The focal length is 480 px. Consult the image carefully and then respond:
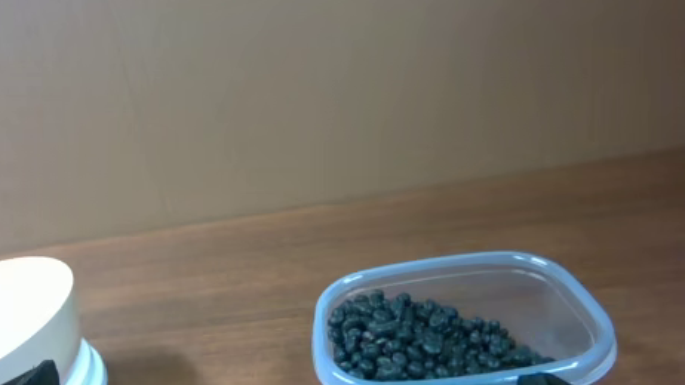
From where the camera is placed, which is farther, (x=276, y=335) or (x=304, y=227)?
(x=304, y=227)

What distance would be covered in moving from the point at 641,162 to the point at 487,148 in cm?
17.8

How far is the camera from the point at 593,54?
1.917 ft

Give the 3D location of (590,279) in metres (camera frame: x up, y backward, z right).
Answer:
(-0.073, -0.417, 0.204)

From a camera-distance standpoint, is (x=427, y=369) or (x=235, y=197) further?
(x=235, y=197)

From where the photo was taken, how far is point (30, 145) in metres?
0.583

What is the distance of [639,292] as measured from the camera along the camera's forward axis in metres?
0.393

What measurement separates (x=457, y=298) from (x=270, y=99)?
34.9 centimetres

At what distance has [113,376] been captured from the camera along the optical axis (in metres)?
0.369

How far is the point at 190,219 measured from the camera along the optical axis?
636 millimetres

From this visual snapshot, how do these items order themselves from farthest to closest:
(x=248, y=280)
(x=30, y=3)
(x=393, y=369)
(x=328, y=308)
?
1. (x=30, y=3)
2. (x=248, y=280)
3. (x=328, y=308)
4. (x=393, y=369)

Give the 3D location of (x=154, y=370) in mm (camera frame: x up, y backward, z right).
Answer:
(-145, -370, -153)

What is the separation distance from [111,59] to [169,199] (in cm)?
18.6

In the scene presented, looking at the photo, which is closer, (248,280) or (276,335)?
(276,335)

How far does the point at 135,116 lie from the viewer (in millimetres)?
578

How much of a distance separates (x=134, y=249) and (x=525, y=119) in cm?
50.9

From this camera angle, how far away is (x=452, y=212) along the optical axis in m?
0.560

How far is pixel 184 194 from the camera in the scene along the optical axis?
0.622 meters

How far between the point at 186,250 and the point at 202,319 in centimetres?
14.9

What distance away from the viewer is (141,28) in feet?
1.773

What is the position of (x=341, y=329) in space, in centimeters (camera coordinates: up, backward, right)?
(-8.4, -29.2, -0.1)

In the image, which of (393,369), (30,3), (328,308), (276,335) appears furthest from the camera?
(30,3)

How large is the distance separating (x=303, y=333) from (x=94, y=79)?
40.4cm
